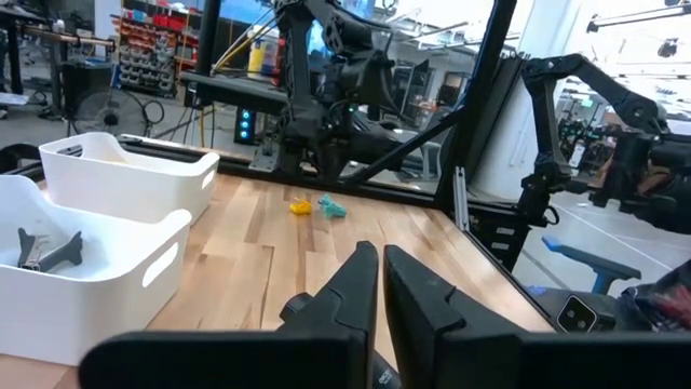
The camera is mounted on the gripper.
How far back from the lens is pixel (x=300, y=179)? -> 0.677 m
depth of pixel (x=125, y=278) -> 0.250 m
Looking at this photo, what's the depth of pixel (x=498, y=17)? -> 0.665 m
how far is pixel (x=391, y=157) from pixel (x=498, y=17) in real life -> 0.338 m
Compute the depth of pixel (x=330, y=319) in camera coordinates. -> 0.062 m
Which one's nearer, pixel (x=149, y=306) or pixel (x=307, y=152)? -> Pixel (x=149, y=306)
